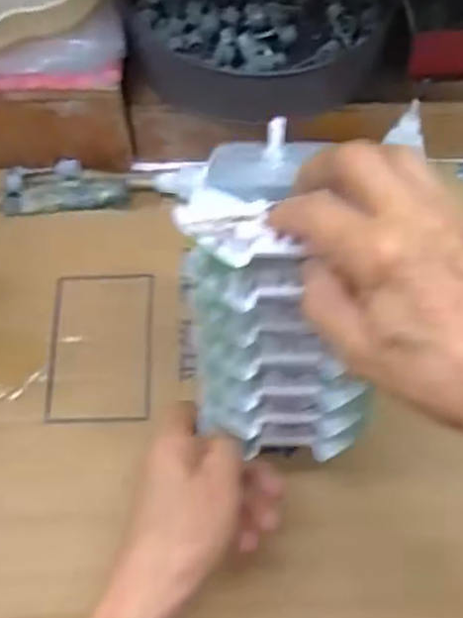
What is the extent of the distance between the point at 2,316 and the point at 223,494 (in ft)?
0.88

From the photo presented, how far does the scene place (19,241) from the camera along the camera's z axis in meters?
0.58

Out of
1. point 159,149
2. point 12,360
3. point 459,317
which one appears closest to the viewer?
point 459,317

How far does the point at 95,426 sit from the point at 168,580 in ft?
0.58

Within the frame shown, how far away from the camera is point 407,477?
443 mm

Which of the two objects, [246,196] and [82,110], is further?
[82,110]

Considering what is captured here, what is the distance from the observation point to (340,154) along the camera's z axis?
32.3 centimetres

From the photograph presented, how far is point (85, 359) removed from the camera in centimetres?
51.8

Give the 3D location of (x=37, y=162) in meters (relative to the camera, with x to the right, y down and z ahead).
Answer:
(-0.162, -0.120, 0.603)

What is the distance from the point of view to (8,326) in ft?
1.79

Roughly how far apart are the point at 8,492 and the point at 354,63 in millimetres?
402

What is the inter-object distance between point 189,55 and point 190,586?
40.5 centimetres

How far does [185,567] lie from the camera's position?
0.34 metres

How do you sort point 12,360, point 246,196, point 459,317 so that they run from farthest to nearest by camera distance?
point 12,360 > point 246,196 > point 459,317

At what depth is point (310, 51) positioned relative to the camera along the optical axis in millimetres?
564

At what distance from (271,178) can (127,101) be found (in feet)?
0.77

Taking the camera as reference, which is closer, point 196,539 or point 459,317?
point 459,317

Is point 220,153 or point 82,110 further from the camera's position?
point 82,110

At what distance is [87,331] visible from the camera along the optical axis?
529mm

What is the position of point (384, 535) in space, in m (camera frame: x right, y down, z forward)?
(0.096, 0.142, 0.436)

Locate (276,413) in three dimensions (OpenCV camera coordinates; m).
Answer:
(0.027, 0.064, 0.426)

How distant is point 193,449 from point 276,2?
387mm

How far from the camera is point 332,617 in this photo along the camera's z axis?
42.1 cm
